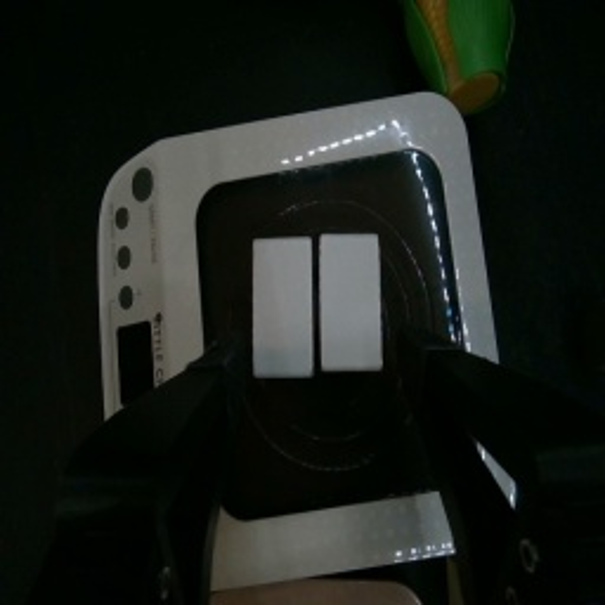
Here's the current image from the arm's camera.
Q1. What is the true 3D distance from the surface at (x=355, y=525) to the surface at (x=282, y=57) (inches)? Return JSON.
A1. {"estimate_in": 7}

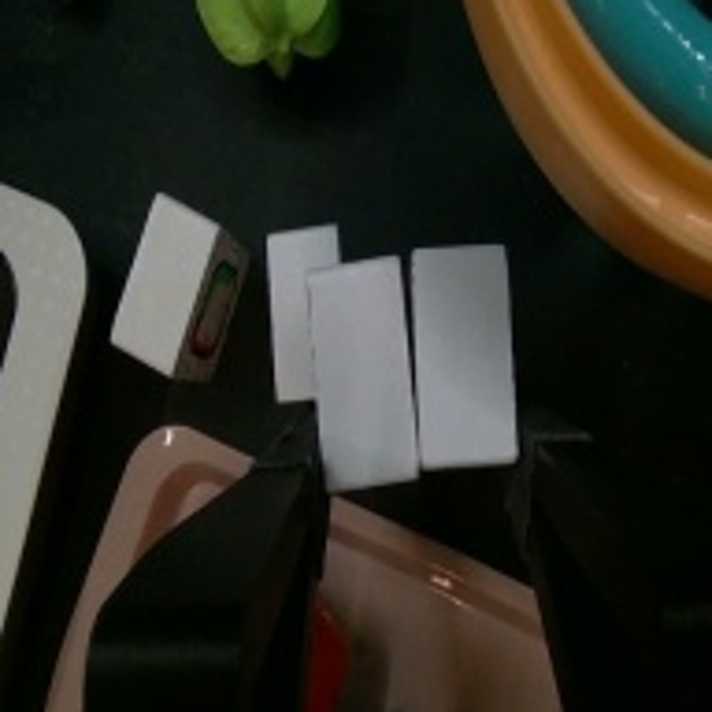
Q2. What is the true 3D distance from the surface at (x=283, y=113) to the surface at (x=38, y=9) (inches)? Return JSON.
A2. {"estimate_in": 4}

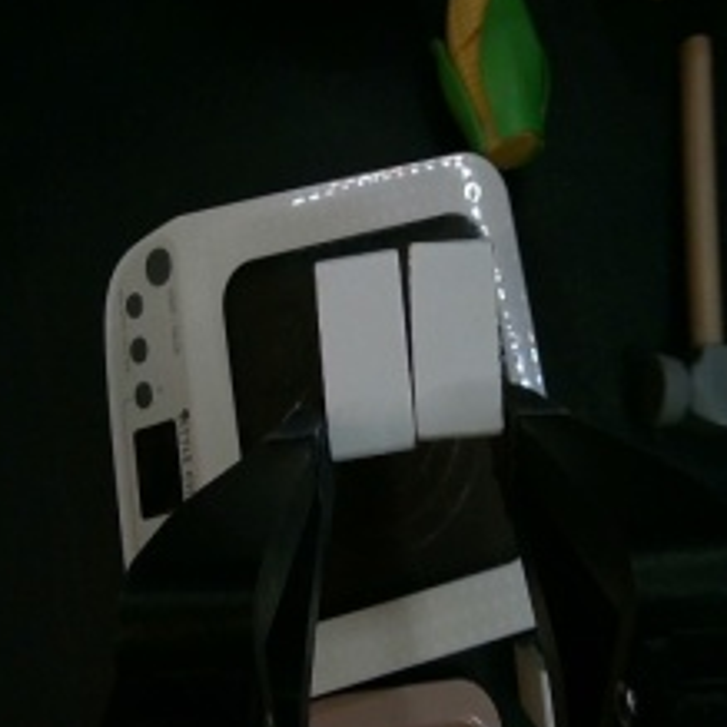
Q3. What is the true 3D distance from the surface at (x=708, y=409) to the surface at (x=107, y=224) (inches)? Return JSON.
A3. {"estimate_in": 11}

